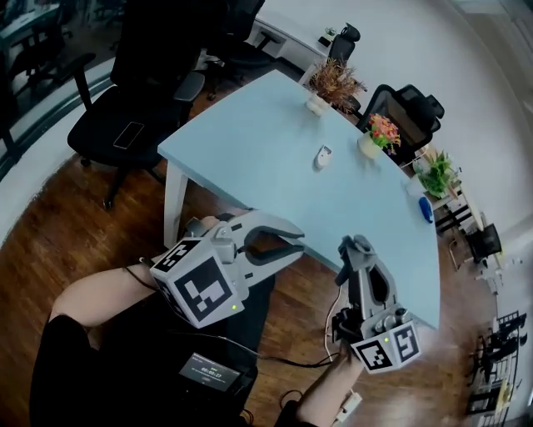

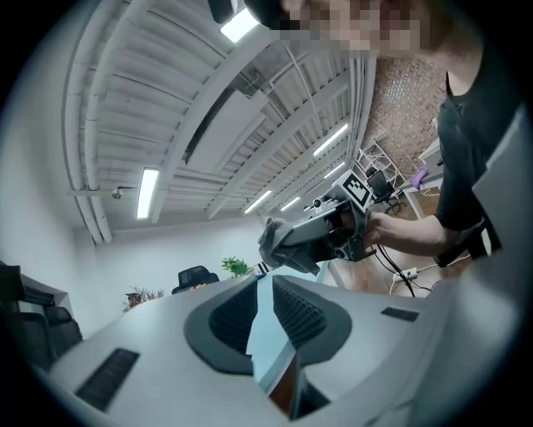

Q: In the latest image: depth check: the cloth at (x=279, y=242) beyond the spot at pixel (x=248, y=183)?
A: no
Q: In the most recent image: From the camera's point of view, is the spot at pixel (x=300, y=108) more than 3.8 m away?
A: no
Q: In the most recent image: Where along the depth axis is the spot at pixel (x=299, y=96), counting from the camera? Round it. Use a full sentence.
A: The camera is separated from the spot at pixel (x=299, y=96) by 2.1 m.
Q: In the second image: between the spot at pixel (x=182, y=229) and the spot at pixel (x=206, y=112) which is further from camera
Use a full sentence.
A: Between the spot at pixel (x=206, y=112) and the spot at pixel (x=182, y=229), the one that lies farther from the camera is the spot at pixel (x=182, y=229).
